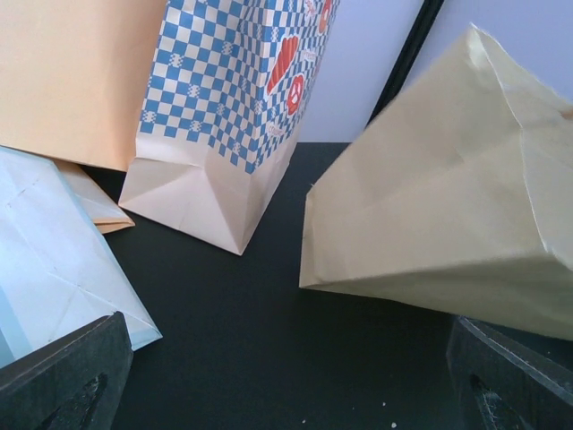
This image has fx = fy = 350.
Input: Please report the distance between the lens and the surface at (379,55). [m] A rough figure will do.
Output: 0.76
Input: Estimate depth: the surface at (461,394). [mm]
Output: 88
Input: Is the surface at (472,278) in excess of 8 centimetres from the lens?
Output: Yes.
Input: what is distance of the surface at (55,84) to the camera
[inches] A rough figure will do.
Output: 12
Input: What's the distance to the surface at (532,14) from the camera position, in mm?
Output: 630
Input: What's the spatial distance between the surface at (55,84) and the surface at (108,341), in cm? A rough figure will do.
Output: 31
